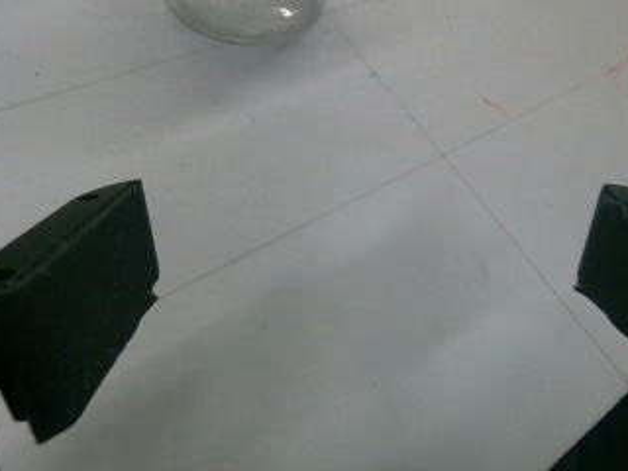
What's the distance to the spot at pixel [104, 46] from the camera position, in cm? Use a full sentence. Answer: The distance from the camera to the spot at pixel [104, 46] is 17.8 centimetres.
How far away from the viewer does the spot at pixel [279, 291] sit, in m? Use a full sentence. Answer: Seen from the camera, the spot at pixel [279, 291] lies at a depth of 0.139 metres.
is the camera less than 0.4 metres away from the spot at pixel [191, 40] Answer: Yes
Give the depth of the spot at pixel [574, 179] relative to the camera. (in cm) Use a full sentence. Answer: The spot at pixel [574, 179] has a depth from the camera of 17.5 centimetres.
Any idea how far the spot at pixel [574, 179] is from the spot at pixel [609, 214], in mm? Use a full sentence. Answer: From the spot at pixel [574, 179] to the spot at pixel [609, 214] it is 123 millimetres.
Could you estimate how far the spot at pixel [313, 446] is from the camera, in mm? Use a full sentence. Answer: Along the camera's viewing axis, the spot at pixel [313, 446] is 120 millimetres out.
